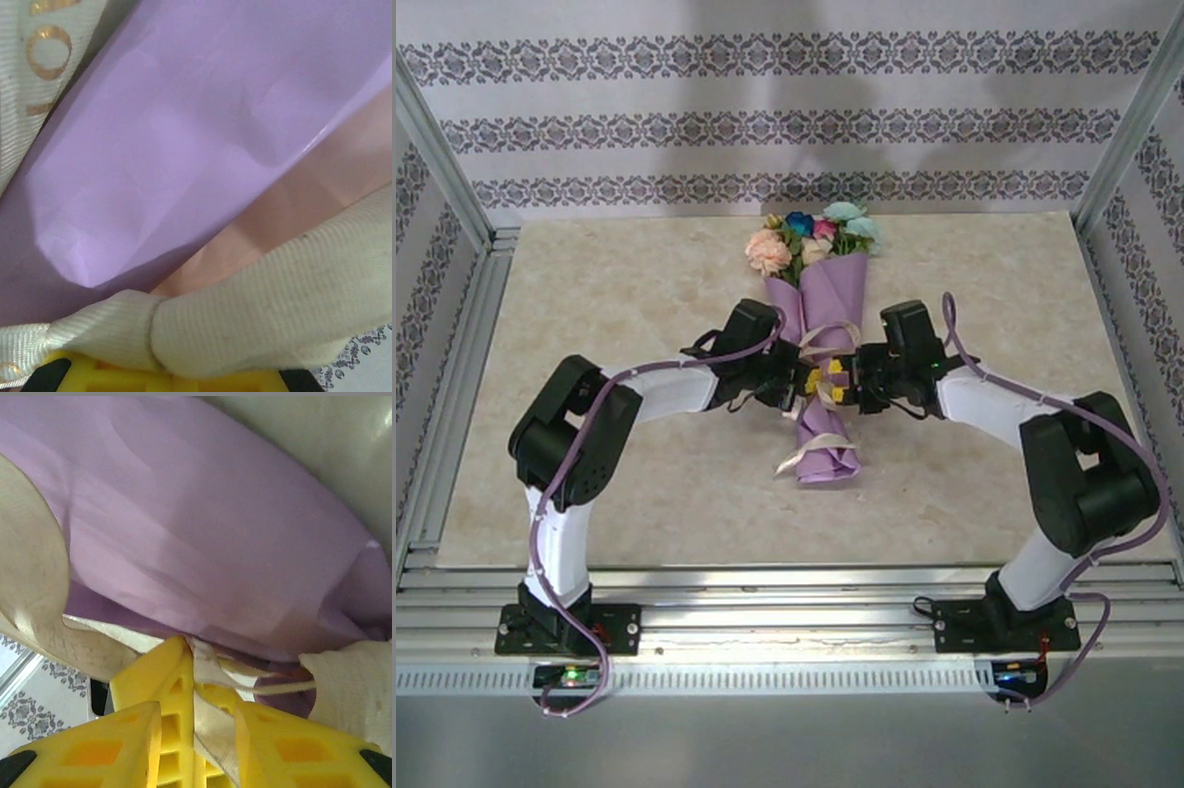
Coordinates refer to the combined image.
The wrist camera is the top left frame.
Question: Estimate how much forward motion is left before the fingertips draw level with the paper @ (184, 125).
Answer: 0.010 meters

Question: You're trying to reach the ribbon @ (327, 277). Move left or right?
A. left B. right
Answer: B.

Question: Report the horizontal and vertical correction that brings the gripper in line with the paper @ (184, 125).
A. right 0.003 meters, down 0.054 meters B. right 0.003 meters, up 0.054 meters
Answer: B.

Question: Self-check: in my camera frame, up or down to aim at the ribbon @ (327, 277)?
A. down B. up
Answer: B.

